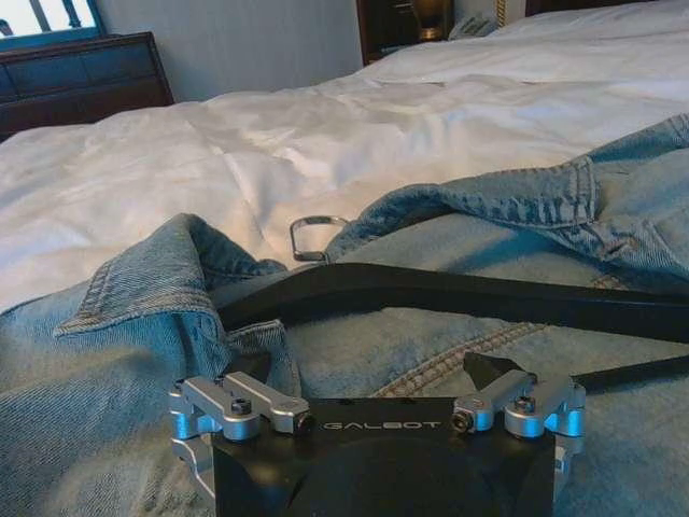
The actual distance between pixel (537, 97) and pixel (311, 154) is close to 0.359 m.
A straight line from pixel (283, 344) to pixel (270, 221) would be 0.234 m long.
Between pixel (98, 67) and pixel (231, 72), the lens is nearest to pixel (98, 67).
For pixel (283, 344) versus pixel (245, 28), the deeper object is pixel (245, 28).
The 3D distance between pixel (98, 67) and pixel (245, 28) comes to 1.097 m.
